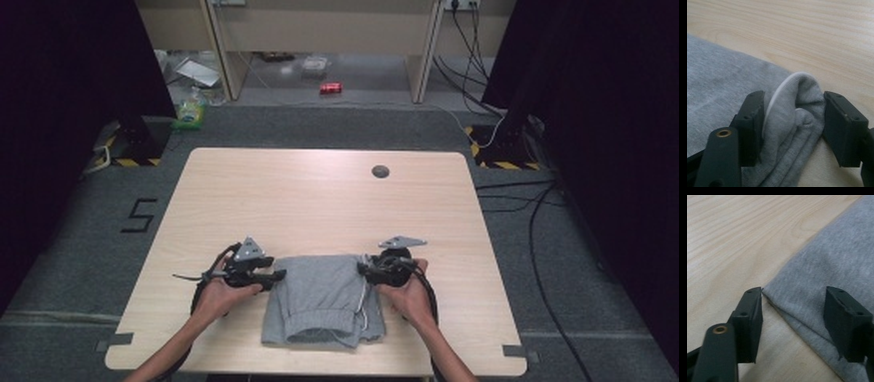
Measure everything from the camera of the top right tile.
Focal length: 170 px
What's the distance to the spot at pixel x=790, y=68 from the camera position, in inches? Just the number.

5.6

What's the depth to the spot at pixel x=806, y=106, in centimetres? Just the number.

9.8

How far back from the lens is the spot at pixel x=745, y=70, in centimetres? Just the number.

12.7

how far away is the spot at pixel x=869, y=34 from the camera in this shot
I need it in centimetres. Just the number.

14.5

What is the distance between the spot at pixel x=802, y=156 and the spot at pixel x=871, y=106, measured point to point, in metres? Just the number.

0.060

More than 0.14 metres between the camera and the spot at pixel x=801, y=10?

Yep.

